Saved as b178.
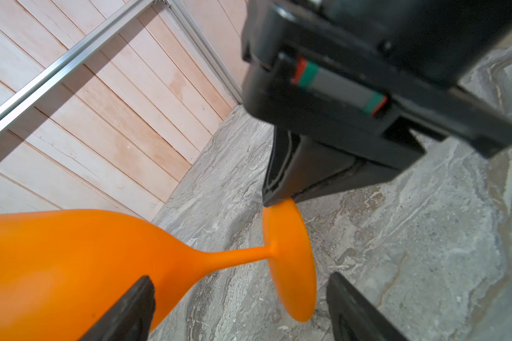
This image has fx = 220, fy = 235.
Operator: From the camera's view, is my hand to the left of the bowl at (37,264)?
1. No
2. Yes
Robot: 1. No
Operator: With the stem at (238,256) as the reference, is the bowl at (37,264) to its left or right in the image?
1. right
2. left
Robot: 2. left
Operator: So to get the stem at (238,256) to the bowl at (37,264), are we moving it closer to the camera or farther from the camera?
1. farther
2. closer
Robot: 2. closer
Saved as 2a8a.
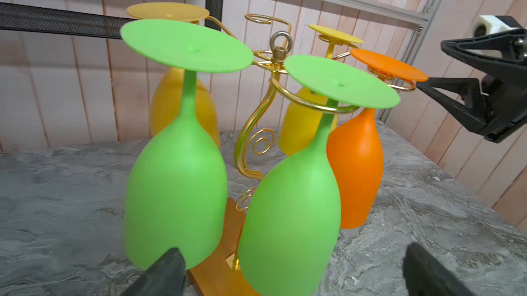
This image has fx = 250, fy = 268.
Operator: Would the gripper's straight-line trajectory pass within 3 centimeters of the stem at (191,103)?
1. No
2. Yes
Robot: 1. No
